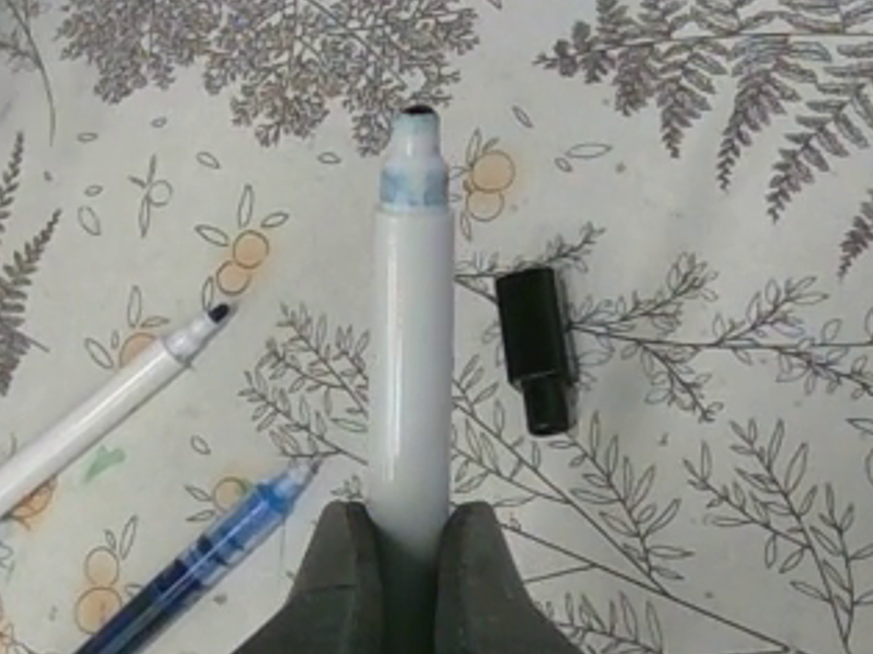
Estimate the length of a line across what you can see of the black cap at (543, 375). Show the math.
Physical span ≈ 3.4 cm
Opposite edges: (526, 271), (553, 435)
Apparent span = √((553 - 526)² + (435 - 271)²) = 166 px
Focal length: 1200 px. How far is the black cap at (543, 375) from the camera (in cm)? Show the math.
Depth = focal length · physical span / apparent span = 1200 · 3.4 / 166 = 24.6 cm
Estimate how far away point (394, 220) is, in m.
0.126
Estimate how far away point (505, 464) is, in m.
0.252
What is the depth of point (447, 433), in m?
0.132
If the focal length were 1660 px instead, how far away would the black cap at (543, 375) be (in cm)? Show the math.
Depth = focal length · physical span / apparent span = 1660 · 3.4 / 166 = 34.0 cm
